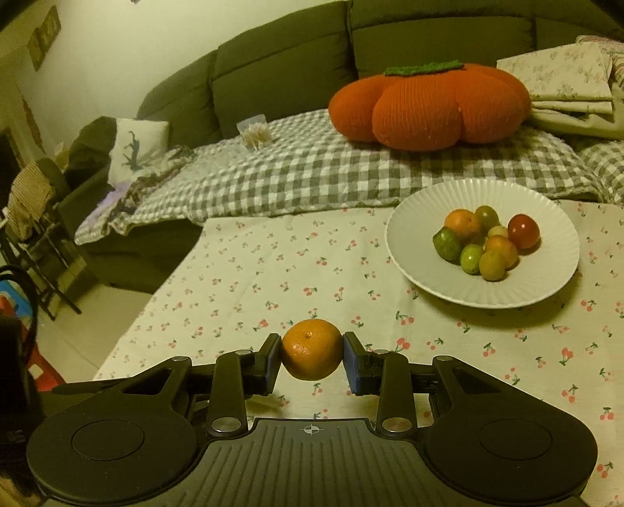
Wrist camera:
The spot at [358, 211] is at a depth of 41.0 cm.
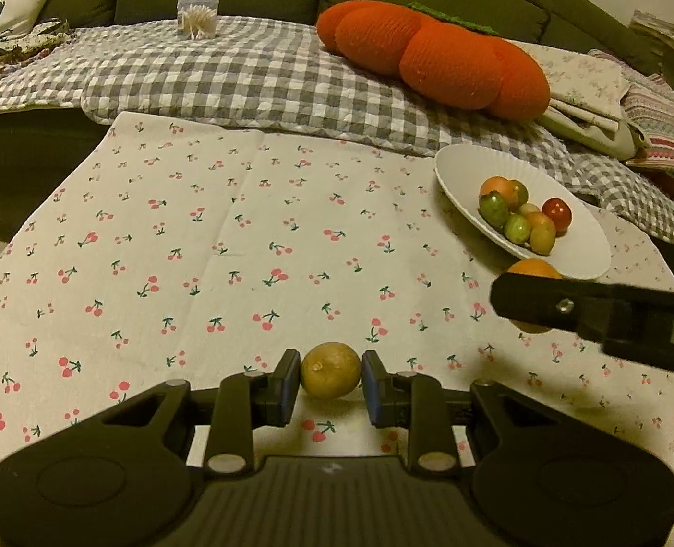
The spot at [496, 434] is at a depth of 6.8 cm.
